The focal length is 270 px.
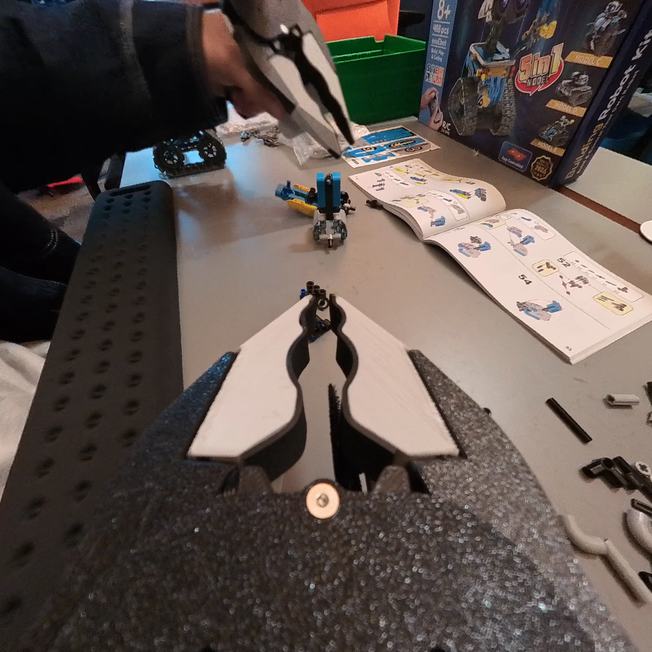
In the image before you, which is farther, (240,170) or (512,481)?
(240,170)

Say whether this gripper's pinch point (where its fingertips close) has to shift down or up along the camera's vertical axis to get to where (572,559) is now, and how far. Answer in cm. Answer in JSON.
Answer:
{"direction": "down", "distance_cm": 5.5}

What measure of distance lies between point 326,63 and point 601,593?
0.45 metres

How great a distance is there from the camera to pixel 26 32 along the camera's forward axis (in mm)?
239

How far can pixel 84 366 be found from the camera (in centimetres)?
20.7

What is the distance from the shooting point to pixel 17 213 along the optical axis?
25.4cm

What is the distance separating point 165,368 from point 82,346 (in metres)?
0.07

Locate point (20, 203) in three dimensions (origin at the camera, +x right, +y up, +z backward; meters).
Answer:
(-0.292, 0.117, -0.261)

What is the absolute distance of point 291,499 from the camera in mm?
52

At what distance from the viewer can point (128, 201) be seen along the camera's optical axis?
0.36 metres

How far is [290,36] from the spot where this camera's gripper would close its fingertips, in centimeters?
29.2

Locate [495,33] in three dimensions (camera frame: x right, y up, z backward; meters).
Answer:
(0.226, 0.390, -0.364)

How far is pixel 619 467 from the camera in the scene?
0.552ft

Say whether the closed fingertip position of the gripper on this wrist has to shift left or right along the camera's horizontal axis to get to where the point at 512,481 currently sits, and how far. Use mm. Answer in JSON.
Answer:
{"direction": "right", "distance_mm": 41}

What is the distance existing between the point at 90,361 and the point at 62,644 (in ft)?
0.74

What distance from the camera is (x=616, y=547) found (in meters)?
0.15

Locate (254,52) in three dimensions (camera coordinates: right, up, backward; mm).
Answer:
(-64, 244, -244)

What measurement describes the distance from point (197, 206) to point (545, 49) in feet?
1.55

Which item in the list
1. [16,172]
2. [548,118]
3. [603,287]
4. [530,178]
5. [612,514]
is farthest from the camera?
[530,178]

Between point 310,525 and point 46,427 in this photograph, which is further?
point 46,427

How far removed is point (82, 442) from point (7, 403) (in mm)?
102

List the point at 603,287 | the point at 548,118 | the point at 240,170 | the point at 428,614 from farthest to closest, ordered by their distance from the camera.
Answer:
the point at 240,170
the point at 548,118
the point at 603,287
the point at 428,614

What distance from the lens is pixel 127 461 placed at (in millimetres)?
62

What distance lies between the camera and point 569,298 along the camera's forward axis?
25.3cm

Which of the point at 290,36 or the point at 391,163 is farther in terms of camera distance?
the point at 391,163

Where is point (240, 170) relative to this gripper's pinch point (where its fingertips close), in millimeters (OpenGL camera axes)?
(-142, 244, -305)

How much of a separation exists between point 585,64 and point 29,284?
0.62m
